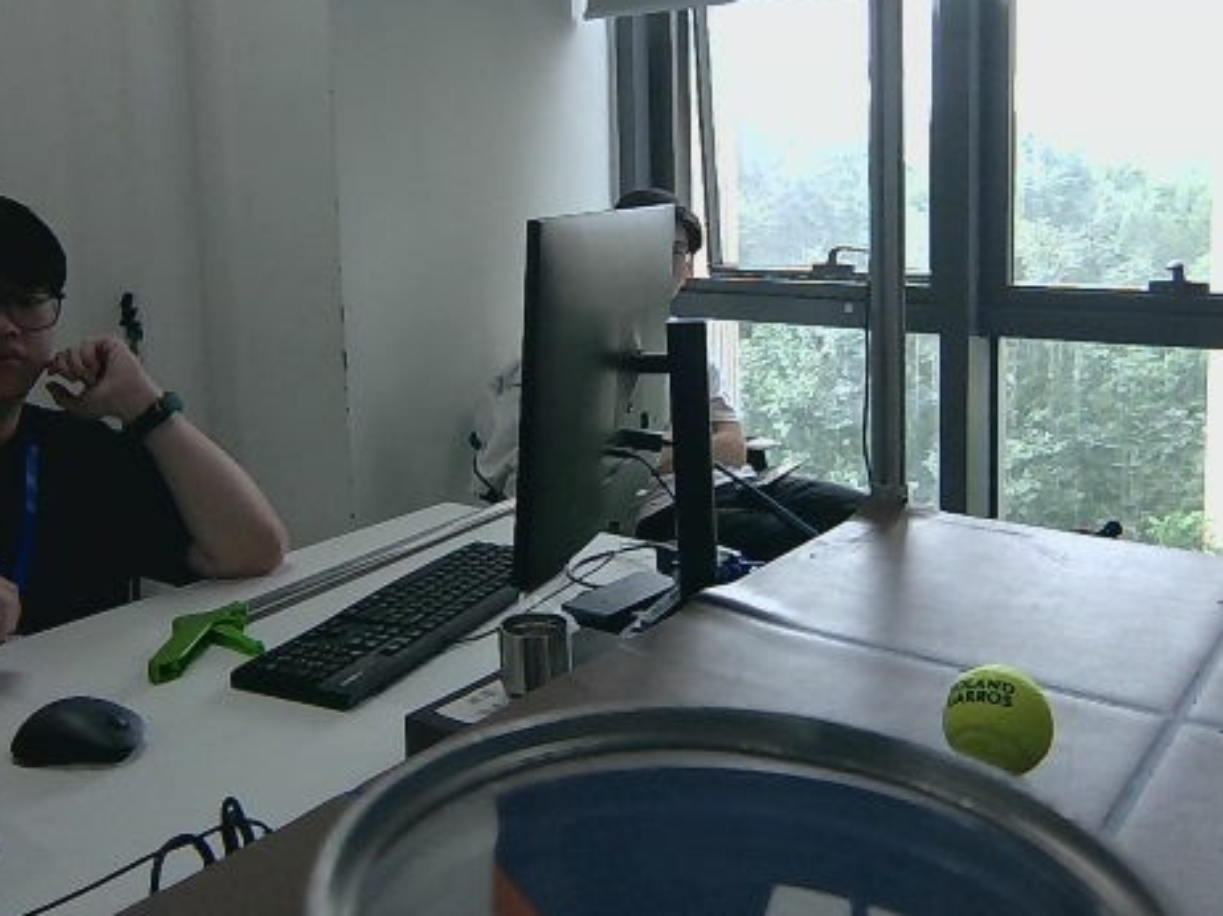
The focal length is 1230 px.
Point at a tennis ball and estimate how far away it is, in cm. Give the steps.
Pixel: (999, 718)
Endpoints: (950, 696), (1051, 734)
Span in pixels = sqrt((1051 - 950)^2 + (734 - 696)^2) = 108 px
True span ≈ 6.3 cm
Depth = focal length * true span / span in pixels = 1230 * 6.3 / 108 = 71.8 cm
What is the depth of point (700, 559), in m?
1.25
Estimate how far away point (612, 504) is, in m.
1.24
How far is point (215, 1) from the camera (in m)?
2.42
